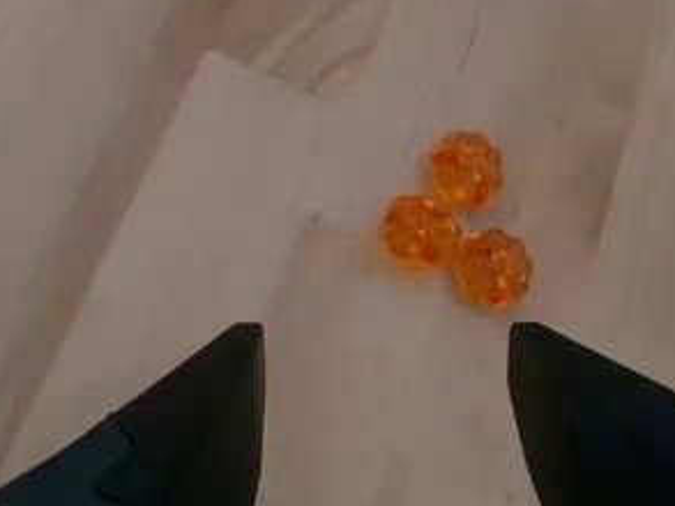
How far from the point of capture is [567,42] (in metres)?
0.261

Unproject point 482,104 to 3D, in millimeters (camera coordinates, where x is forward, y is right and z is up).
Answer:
(245, 48, 49)

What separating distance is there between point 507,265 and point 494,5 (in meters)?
0.094

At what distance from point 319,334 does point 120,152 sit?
76 millimetres

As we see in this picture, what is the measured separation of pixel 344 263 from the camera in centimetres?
22.0

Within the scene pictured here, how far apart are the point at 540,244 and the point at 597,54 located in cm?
7.7

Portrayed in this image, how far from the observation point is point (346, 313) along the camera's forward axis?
21.6 cm

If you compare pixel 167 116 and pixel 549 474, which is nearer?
pixel 549 474

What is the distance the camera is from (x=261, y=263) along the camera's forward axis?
0.212 meters

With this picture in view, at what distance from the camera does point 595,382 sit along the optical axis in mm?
83

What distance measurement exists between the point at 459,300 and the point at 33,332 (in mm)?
121

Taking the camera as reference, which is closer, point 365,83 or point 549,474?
point 549,474

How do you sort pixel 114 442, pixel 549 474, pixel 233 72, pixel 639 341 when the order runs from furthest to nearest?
pixel 639 341
pixel 233 72
pixel 549 474
pixel 114 442

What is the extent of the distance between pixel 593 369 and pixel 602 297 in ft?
0.536

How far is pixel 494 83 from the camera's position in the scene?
0.248 metres

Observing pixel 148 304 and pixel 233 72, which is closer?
pixel 148 304

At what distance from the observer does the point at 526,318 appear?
0.233m

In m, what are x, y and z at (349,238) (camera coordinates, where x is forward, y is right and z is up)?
(0.222, 0.003, 0.005)

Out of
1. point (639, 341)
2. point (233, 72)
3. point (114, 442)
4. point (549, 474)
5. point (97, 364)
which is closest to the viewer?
point (114, 442)

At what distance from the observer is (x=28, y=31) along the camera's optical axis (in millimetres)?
208

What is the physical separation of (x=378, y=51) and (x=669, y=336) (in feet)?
0.436

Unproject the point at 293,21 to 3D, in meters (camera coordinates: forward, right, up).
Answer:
(0.232, -0.014, 0.073)

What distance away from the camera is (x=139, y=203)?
8.12 inches
